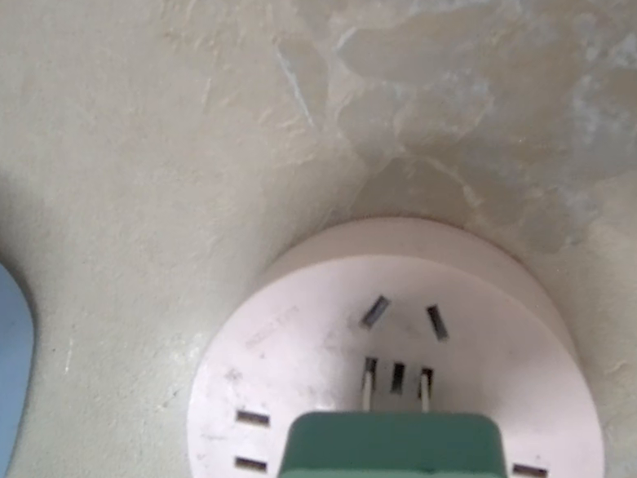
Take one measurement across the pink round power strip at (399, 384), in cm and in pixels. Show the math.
Real size ≈ 9.2 cm
Edge pixels: (196, 369), (593, 399)
Size in the image = √((593 - 196)² + (399 - 369)²) = 398 px
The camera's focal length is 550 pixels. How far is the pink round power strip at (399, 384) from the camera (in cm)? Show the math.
Distance from the camera = focal length × real size / size in the image = 550 × 9.2 / 398 = 12.7 cm
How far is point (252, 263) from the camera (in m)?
0.15
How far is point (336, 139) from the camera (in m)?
0.14
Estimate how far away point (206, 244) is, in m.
0.15
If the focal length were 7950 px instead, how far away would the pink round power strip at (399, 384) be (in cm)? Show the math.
Distance from the camera = focal length × real size / size in the image = 7950 × 9.2 / 398 = 183.8 cm
